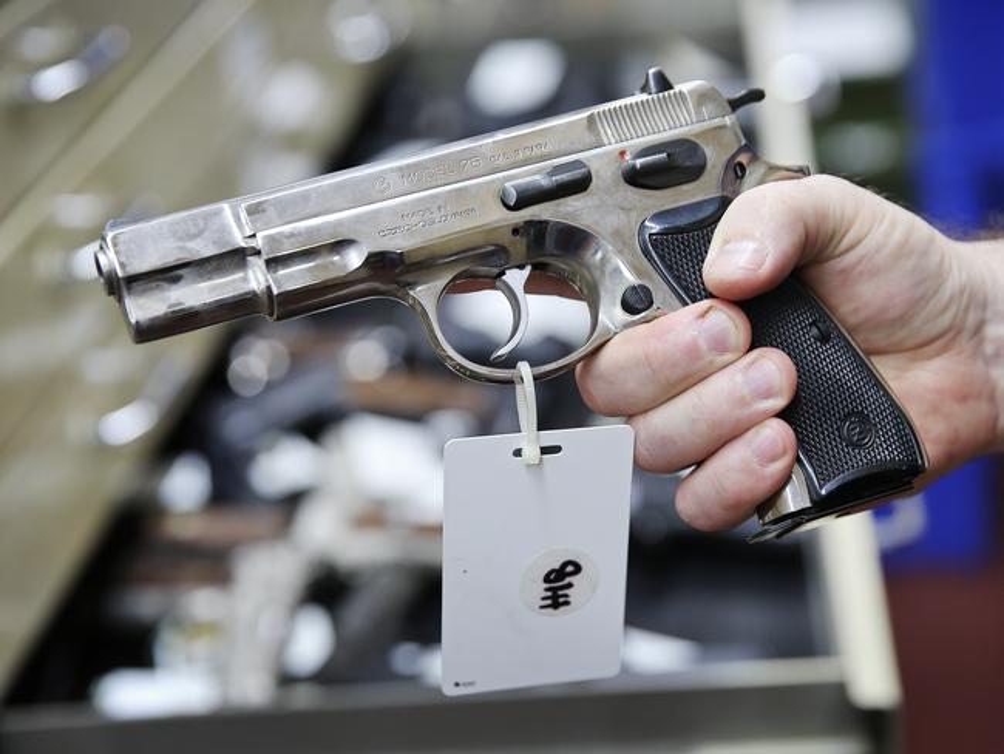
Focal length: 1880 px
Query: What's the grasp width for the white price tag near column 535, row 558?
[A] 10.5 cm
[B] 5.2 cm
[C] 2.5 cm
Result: B
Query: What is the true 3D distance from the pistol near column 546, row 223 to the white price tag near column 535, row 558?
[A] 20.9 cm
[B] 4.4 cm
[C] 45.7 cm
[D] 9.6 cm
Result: D
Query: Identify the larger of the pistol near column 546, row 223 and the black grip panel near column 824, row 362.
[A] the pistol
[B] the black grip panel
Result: A
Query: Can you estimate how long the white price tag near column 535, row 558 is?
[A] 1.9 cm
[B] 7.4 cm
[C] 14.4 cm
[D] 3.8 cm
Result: B
